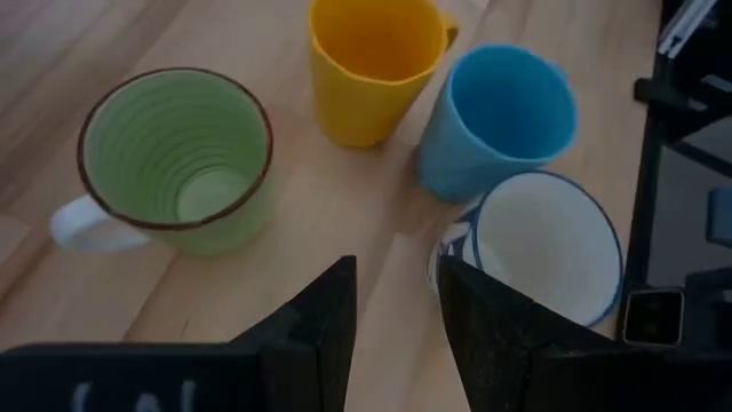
I want the one farther from the camera, the spot at [351, 377] or the patterned mug @ [538, 247]. Probably the spot at [351, 377].
Can you tell if the spot at [261, 292] is more than 60 cm away from the camera? no
Of the spot at [573, 70] and the spot at [414, 278], which is a longer way from the camera? I'd go with the spot at [573, 70].
Distance of the spot at [42, 151] relative to the patterned mug @ [538, 247]? The distance is about 34.2 cm.
Let me check the distance from the spot at [573, 70] to the spot at [221, 173]. The distance is about 36.3 cm.
The spot at [607, 116] — depth? Depth: 37.3 cm.
